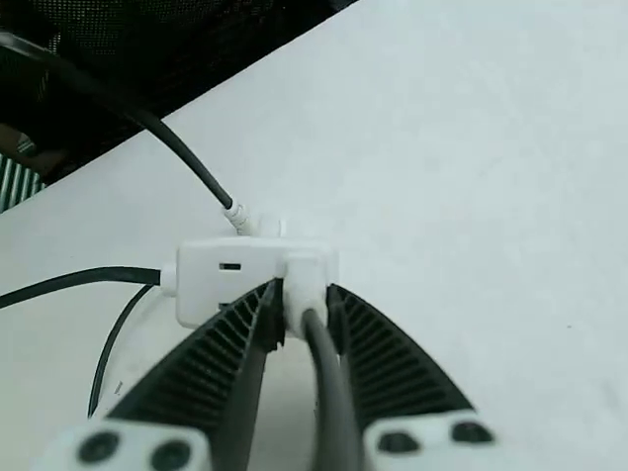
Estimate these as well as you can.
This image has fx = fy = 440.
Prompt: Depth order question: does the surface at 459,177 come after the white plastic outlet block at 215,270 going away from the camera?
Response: Yes.

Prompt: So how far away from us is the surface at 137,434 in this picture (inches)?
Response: Somewhere near 2.9 in.

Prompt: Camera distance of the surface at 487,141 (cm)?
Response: I'd estimate 22.1 cm.

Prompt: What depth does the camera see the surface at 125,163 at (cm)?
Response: About 34.2 cm.

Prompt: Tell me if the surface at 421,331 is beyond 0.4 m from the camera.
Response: No.

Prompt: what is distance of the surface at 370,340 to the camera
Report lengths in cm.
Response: Approximately 10.7 cm.

